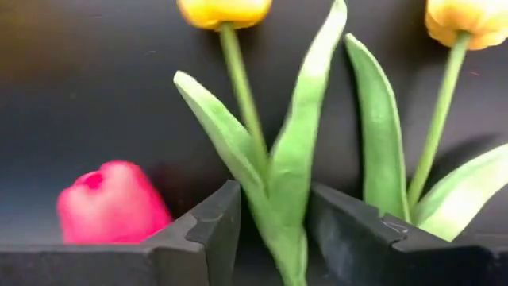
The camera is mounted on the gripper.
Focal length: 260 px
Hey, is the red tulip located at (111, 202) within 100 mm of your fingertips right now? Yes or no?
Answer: yes
